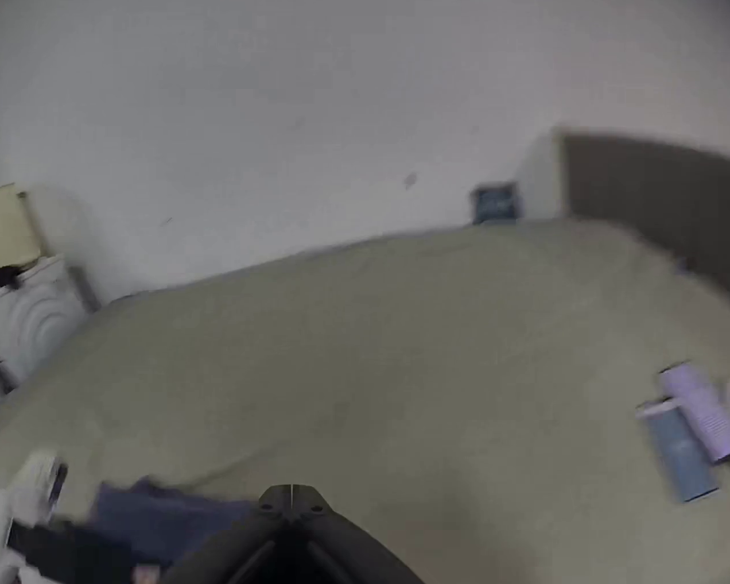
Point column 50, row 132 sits 93.9cm from the camera.
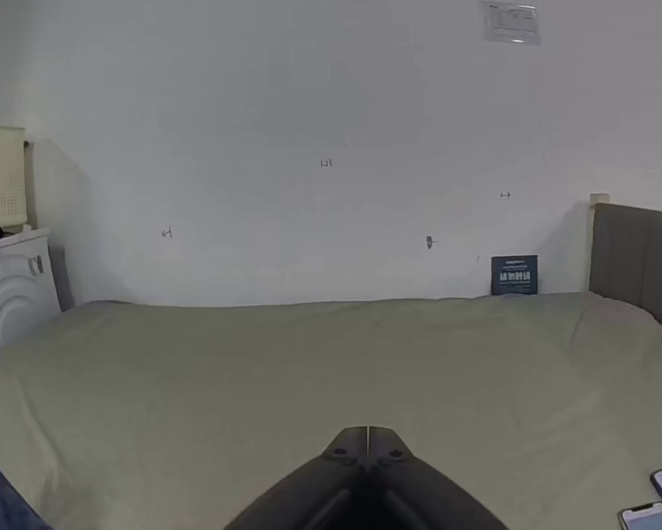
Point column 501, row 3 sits 98.7cm from the camera.
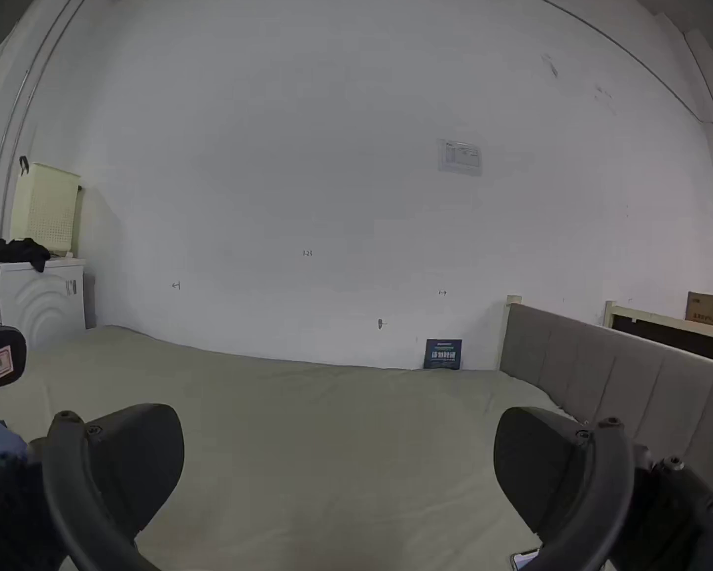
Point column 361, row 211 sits 117.8cm from the camera.
